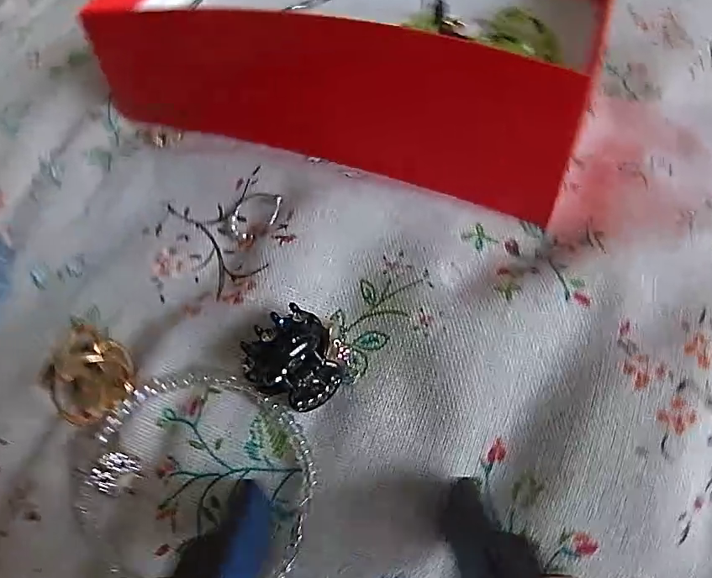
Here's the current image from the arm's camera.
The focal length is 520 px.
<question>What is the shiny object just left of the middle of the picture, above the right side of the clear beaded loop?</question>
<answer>A black hair claw clip</answer>
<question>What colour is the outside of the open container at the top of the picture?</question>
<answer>Red</answer>
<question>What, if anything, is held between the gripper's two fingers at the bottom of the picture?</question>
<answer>The gripper isn't holding anything.</answer>
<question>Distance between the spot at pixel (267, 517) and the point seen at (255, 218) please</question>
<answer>3.6 inches.</answer>
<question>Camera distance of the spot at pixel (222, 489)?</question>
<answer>4.7 inches.</answer>
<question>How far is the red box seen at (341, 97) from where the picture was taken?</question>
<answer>5.8 inches.</answer>
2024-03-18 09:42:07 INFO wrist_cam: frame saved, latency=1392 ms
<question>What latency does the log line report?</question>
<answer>1392 ms</answer>
